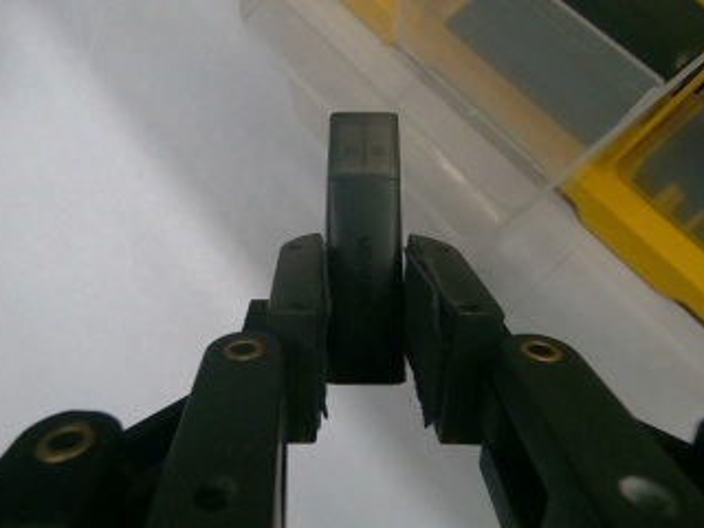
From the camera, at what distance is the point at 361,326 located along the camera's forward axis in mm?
91

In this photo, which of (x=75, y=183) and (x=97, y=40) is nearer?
(x=75, y=183)

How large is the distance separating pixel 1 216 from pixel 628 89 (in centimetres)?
28.6

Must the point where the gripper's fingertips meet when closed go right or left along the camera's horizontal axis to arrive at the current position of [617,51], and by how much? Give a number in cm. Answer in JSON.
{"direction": "right", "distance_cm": 7.9}

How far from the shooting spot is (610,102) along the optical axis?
17.0 cm

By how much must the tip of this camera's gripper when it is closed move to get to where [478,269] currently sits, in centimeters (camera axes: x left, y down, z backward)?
(-5.8, -0.4, -12.3)

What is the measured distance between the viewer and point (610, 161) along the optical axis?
215 mm

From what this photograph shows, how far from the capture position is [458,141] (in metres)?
0.26

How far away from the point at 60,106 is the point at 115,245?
0.312ft

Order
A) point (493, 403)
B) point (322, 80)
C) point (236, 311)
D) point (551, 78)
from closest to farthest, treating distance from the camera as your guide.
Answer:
point (493, 403) < point (322, 80) < point (551, 78) < point (236, 311)

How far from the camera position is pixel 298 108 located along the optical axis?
26.3 centimetres

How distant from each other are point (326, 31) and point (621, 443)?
277 mm

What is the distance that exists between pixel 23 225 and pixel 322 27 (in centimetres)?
19.8

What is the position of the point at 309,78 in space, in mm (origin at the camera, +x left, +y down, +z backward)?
(14, -59, -152)

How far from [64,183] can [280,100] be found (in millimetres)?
124

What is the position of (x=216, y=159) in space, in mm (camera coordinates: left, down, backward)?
(72, -56, -252)

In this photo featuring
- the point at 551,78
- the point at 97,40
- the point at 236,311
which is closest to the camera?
the point at 551,78

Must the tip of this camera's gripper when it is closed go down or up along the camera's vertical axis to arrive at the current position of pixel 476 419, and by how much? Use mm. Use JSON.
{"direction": "down", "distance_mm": 19}

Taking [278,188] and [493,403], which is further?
[278,188]

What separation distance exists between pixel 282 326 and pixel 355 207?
2.9 centimetres

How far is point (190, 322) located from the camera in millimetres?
224

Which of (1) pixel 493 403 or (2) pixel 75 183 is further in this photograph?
(2) pixel 75 183

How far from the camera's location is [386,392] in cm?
21.7

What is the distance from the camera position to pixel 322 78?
0.485 feet

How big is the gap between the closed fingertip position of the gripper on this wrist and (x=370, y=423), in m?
0.12

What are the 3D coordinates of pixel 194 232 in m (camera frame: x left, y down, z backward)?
(0.080, -0.016, -0.238)

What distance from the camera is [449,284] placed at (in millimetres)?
82
